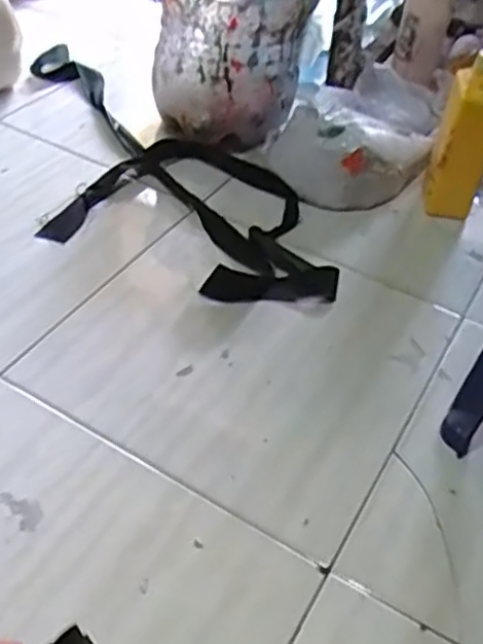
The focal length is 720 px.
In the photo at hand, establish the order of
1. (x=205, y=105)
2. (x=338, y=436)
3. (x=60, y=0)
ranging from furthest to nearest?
1. (x=60, y=0)
2. (x=205, y=105)
3. (x=338, y=436)

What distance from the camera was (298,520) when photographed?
0.674 m

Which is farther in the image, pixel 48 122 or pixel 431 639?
pixel 48 122

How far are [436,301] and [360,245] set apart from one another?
126mm

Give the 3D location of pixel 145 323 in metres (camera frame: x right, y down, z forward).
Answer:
(-0.110, 0.002, 0.820)

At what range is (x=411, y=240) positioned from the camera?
0.964 m

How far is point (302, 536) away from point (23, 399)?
310mm

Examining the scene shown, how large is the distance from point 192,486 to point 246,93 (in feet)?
1.868

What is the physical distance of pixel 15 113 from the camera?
1111mm

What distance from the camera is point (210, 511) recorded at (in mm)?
662

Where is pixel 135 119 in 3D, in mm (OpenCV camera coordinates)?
(-297, -565, 1968)

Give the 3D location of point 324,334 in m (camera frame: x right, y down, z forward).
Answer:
(0.096, 0.014, 0.839)

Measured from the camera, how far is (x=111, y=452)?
694mm

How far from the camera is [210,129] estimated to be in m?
1.044

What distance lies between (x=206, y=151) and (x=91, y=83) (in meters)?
0.252

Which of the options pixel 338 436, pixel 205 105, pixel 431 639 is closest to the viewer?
pixel 431 639

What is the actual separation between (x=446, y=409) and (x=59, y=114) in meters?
0.741

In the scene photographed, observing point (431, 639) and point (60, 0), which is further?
point (60, 0)

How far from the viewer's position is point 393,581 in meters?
0.631

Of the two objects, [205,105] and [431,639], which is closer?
[431,639]

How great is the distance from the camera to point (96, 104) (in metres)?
1.125

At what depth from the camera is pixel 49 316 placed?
32.09 inches

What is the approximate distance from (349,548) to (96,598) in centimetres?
22.4
